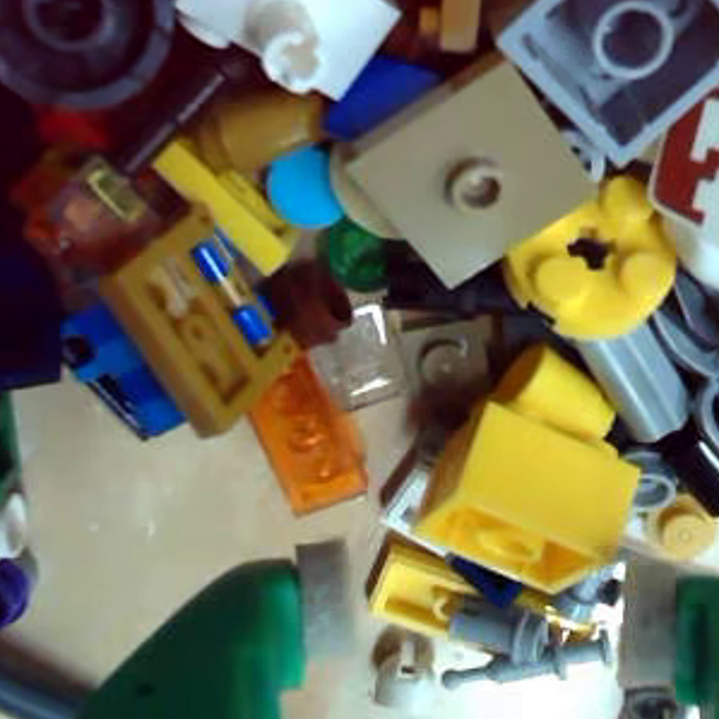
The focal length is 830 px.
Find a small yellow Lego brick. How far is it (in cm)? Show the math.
Position in the image: (597, 270)
Opposite edges: (543, 309), (661, 225)
Size in the image = √((661 − 543)² + (309 − 225)²) = 145 px
Actual size ≈ 1.5 cm
Depth = focal length × actual size / size in the image = 830 × 1.5 / 145 = 8.6 cm
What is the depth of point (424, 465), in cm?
9.9
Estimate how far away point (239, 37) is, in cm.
7.8
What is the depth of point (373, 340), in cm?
9.5
